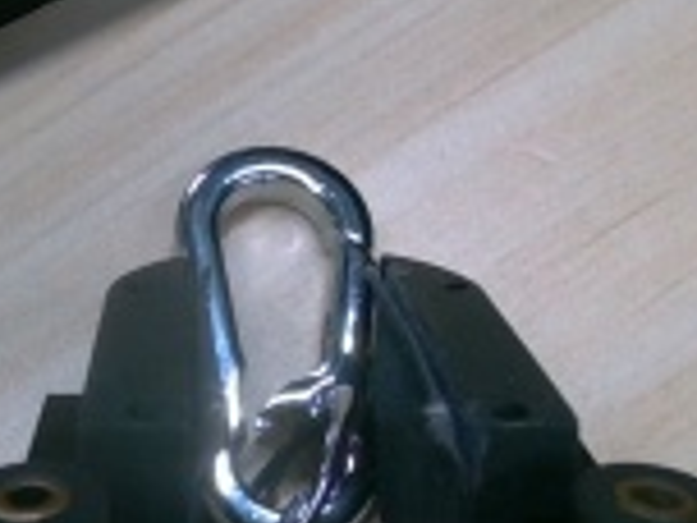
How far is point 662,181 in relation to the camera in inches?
5.42

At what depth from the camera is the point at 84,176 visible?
0.124 meters

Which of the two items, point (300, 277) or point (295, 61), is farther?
point (295, 61)

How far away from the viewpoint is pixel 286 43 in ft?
0.451

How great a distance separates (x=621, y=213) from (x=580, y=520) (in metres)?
0.069

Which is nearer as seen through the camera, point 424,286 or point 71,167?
point 424,286

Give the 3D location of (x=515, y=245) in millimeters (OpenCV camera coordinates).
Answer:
(20, -2, 130)

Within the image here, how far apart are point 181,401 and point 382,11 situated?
82mm

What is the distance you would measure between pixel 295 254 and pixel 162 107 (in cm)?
3.6

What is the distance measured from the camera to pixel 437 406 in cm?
8.0

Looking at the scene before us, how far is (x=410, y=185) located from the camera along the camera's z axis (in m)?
0.131

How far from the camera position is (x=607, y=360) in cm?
12.6

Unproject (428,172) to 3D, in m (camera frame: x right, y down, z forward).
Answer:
(0.010, -0.012, 0.133)

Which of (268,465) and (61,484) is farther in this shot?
(268,465)

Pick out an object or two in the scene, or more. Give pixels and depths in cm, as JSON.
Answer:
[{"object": "silver carabiner", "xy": [277, 332], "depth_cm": 10.0}]

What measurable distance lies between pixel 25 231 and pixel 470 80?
0.063 meters

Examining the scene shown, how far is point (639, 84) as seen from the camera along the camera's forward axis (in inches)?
5.66

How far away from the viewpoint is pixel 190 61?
134 mm
